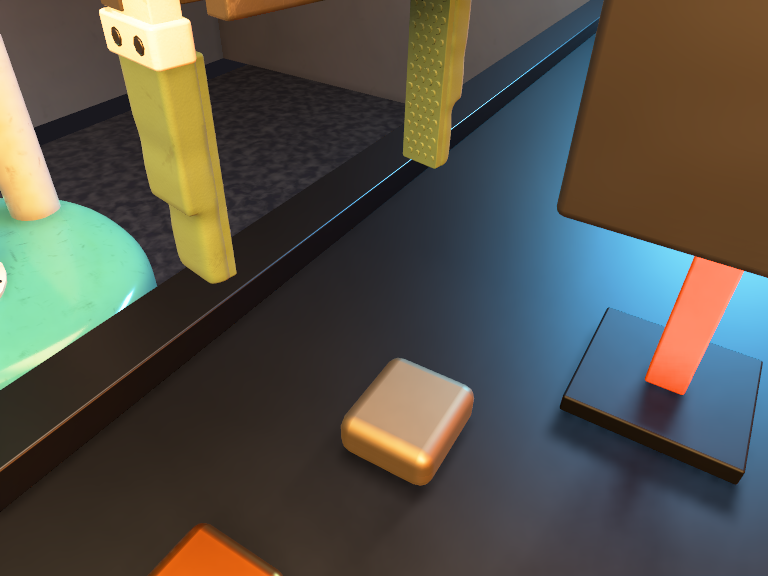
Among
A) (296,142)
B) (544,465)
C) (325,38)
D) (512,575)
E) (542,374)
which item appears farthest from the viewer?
(325,38)

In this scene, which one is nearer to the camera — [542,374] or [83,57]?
[542,374]

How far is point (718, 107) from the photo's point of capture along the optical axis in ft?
0.292

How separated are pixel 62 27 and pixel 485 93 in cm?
270.5

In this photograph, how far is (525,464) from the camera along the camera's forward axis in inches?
15.86

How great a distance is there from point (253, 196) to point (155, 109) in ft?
7.509

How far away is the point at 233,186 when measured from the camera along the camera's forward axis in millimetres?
2447

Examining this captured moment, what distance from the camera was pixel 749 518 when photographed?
37.5 cm

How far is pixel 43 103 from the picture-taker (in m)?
2.849

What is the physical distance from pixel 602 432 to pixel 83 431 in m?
0.354

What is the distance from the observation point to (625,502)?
0.382 meters

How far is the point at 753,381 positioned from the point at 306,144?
2.516 metres

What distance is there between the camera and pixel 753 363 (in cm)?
46.2

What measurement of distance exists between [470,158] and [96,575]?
23.54 inches

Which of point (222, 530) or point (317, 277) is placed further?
point (317, 277)

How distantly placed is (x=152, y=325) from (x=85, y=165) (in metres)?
2.429

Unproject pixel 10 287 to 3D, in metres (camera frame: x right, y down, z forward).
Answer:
(-0.354, 0.000, 0.573)

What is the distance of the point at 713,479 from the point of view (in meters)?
0.397

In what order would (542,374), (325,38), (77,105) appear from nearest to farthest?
1. (542,374)
2. (77,105)
3. (325,38)

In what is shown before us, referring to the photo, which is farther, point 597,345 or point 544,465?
point 597,345

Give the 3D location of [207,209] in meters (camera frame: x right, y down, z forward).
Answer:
(-0.054, -0.024, 0.186)

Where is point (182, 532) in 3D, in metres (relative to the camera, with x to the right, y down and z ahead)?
(-0.120, 0.145, 0.359)

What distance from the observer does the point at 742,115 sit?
0.088m
